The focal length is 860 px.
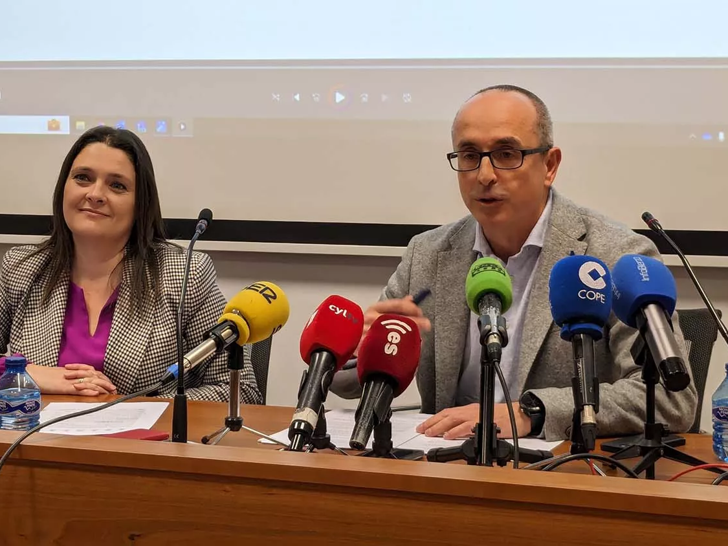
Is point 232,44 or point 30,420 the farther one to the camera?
point 232,44

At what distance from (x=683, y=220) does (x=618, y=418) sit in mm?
1431

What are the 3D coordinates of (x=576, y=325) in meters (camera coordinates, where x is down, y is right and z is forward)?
(0.07, 0.28, 1.14)

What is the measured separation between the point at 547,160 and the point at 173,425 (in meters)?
1.15

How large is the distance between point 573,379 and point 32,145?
292 cm

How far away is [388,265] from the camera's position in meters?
3.16

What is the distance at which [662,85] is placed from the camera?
2838mm

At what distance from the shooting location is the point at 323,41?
3132 millimetres

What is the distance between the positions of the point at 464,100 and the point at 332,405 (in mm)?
1181

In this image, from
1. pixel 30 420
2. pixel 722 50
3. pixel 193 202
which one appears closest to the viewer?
pixel 30 420

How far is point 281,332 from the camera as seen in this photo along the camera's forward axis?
3.34 m

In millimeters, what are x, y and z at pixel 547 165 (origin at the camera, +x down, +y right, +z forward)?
(-258, 439, 2070)

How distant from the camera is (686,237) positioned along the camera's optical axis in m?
2.85

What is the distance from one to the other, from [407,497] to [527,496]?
5.0 inches

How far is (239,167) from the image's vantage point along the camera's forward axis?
326 centimetres

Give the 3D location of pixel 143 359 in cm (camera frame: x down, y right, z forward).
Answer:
(22, -57, 224)

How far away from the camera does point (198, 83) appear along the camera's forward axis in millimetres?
3261

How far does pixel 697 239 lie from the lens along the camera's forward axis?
2842 millimetres

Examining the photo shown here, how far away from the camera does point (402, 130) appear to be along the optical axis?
122 inches

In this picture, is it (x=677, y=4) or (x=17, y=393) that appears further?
(x=677, y=4)

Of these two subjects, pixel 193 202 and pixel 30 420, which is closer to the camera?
pixel 30 420

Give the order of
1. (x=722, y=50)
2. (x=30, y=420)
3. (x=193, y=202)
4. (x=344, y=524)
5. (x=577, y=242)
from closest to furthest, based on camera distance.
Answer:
(x=344, y=524) → (x=30, y=420) → (x=577, y=242) → (x=722, y=50) → (x=193, y=202)

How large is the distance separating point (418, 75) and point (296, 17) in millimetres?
501
